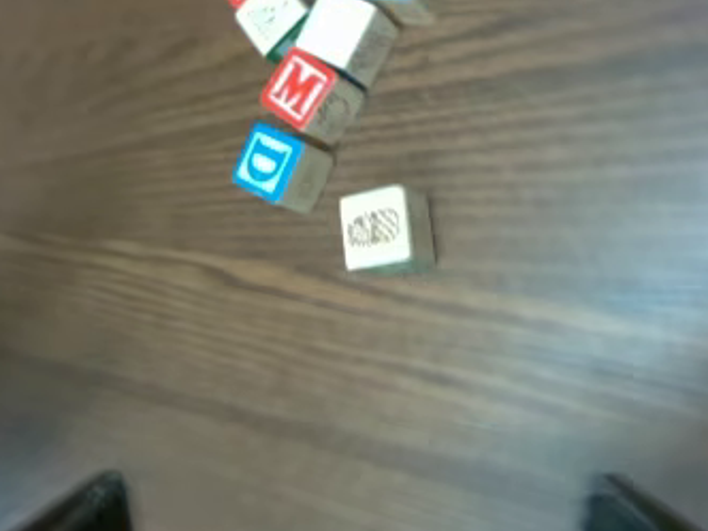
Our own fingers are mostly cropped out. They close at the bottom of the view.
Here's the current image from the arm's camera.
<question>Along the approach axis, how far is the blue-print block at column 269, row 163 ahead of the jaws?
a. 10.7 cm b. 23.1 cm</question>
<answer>b.</answer>
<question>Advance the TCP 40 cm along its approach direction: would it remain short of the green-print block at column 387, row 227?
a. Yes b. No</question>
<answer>b.</answer>
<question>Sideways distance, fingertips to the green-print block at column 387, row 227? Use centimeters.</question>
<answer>1.2 cm right.</answer>
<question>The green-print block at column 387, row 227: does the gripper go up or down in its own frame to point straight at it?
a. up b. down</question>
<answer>b.</answer>
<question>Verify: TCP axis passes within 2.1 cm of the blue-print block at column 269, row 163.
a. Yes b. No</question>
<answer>b.</answer>
